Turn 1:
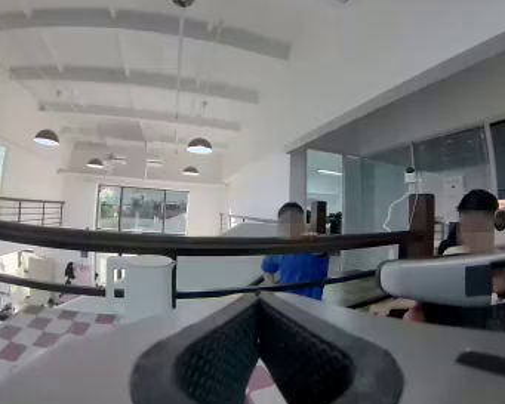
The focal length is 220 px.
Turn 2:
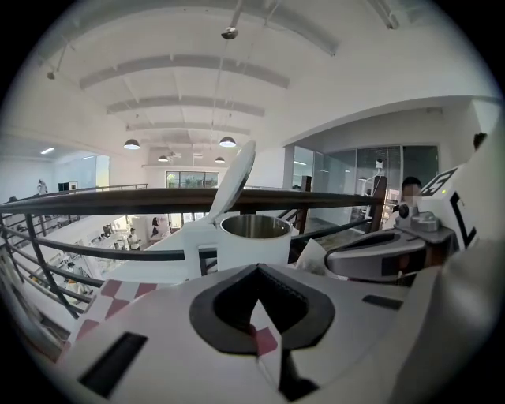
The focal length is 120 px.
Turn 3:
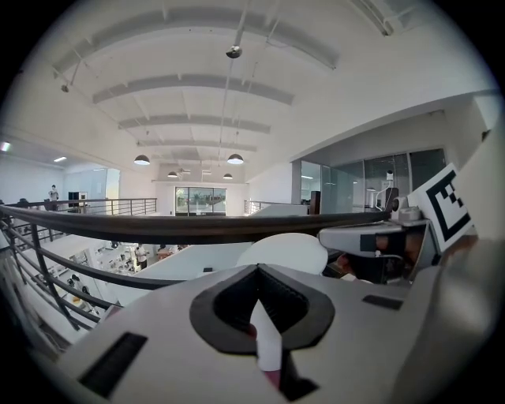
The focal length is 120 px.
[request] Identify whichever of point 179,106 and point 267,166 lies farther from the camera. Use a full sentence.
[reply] Looking at point 179,106 and point 267,166, the one further back is point 267,166.
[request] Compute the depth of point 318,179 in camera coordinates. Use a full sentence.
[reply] The picture puts point 318,179 at a depth of 387 centimetres.
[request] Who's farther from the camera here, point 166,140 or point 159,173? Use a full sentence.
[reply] For point 166,140 versus point 159,173, the deeper object is point 159,173.
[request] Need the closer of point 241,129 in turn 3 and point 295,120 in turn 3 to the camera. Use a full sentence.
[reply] Of point 241,129 in turn 3 and point 295,120 in turn 3, the shallower in depth is point 295,120 in turn 3.
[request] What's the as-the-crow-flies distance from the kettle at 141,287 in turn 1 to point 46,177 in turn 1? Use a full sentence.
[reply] The distance separating the kettle at 141,287 in turn 1 and point 46,177 in turn 1 is roughly 671 centimetres.
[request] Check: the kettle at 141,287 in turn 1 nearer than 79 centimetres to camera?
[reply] Yes
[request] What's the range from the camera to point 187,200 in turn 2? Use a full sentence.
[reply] The distance between the lens and point 187,200 in turn 2 is 32 centimetres.
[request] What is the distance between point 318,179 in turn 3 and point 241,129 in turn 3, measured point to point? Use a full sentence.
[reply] The distance separating point 318,179 in turn 3 and point 241,129 in turn 3 is roughly 319 centimetres.
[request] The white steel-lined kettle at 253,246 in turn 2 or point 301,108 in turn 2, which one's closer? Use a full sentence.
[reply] Depth-wise, of point 301,108 in turn 2 and the white steel-lined kettle at 253,246 in turn 2, the nearer is the white steel-lined kettle at 253,246 in turn 2.
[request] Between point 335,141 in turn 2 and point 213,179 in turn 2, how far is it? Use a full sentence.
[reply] Between point 213,179 in turn 2 and point 335,141 in turn 2, the distance is 551 centimetres.
